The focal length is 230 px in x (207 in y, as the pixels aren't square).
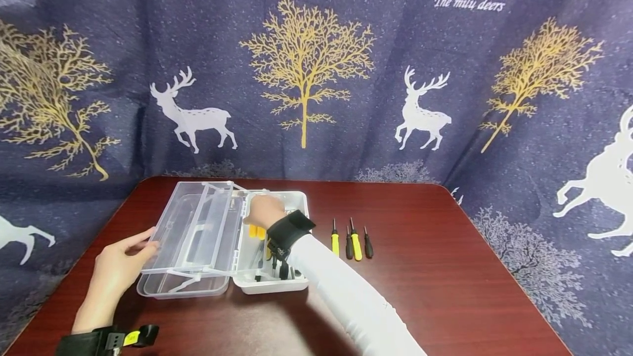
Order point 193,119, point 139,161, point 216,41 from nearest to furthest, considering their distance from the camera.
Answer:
1. point 216,41
2. point 193,119
3. point 139,161

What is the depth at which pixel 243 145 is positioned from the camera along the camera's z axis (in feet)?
2.189

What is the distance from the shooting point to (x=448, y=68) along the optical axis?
0.572 meters

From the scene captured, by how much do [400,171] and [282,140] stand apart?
41.5 cm

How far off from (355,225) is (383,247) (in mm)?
96

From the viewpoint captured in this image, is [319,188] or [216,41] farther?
[319,188]

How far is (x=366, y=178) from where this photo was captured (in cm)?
79.9

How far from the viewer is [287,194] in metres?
0.638

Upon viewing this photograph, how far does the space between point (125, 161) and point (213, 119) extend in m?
0.238

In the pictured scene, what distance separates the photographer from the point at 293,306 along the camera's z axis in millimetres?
472

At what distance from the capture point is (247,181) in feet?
2.426

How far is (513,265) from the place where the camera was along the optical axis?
586mm

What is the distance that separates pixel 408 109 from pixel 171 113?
23.84 inches

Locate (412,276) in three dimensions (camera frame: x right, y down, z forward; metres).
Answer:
(0.223, 0.257, 0.547)

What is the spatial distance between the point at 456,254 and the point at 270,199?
0.507 meters

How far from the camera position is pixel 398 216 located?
0.697m

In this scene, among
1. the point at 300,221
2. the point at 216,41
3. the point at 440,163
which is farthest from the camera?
the point at 440,163

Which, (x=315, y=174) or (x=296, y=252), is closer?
(x=296, y=252)

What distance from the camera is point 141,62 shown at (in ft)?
1.658

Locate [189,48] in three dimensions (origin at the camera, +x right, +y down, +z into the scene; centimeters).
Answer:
(-26.0, -29.1, 46.8)

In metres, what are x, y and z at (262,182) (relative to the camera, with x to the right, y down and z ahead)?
(-0.177, 0.016, 0.742)

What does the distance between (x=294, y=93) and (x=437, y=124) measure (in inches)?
16.47

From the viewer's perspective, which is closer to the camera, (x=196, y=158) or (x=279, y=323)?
(x=279, y=323)
